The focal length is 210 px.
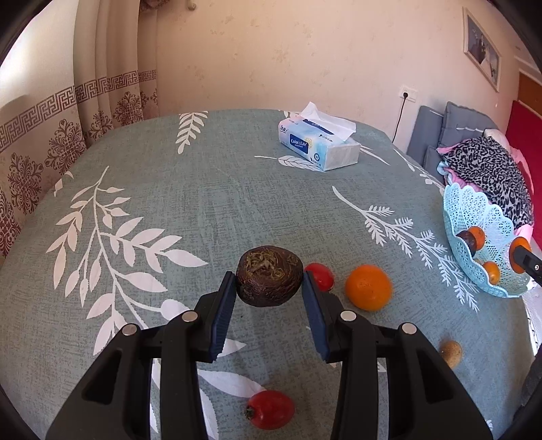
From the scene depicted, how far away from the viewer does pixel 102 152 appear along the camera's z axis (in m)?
0.307

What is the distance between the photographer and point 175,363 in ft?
0.168

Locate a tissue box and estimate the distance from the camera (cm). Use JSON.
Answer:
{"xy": [318, 144], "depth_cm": 29.3}

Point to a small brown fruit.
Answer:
(450, 352)

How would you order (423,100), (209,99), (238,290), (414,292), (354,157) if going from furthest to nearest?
(423,100)
(209,99)
(354,157)
(414,292)
(238,290)

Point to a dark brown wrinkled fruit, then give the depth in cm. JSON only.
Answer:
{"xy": [269, 276], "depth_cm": 11.2}

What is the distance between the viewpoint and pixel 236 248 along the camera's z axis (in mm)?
195

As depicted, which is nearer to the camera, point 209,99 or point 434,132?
point 209,99

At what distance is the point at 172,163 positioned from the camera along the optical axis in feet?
0.957

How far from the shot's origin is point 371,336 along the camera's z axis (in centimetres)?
6.4

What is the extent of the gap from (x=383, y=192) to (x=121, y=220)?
0.366 metres

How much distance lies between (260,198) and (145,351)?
20.7 cm

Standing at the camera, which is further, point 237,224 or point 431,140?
point 431,140

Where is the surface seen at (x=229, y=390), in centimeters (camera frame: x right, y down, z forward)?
(-2.6, 11.2, 10.5)

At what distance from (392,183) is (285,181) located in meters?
0.196

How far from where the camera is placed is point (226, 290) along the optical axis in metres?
0.102

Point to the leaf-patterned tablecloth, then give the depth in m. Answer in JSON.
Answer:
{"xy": [152, 189], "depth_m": 0.243}

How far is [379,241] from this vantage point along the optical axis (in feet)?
0.710

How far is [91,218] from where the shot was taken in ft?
0.624

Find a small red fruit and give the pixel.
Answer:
(320, 277)

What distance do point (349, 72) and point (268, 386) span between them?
1.332 metres

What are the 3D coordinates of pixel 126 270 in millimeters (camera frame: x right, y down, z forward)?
(-133, 44, 159)
